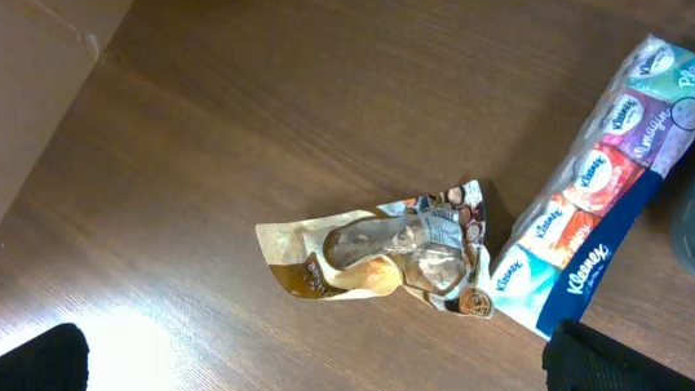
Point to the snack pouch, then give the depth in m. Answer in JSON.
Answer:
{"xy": [372, 262], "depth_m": 0.371}

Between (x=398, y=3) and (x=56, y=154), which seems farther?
(x=56, y=154)

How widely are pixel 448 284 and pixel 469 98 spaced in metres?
0.201

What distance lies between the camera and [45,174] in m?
0.517

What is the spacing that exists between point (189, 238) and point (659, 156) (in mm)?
452

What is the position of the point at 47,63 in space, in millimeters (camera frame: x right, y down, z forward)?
(-357, -157, 484)

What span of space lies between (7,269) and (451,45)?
590 millimetres

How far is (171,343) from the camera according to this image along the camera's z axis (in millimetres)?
443

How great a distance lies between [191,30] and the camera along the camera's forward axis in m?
0.522

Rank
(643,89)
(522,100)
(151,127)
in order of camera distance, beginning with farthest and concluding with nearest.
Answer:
(151,127) → (522,100) → (643,89)

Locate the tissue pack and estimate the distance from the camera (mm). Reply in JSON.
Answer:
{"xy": [593, 198], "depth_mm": 343}

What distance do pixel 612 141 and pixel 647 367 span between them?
33.3cm

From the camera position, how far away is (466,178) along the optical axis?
16.71 inches

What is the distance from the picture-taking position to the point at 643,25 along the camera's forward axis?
1.394ft

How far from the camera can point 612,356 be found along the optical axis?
0.075 meters

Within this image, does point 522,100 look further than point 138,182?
No

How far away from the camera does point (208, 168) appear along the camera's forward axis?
47.8cm

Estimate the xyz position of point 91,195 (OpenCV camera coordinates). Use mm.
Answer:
(-313, 0, 499)

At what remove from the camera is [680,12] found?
42.1 centimetres
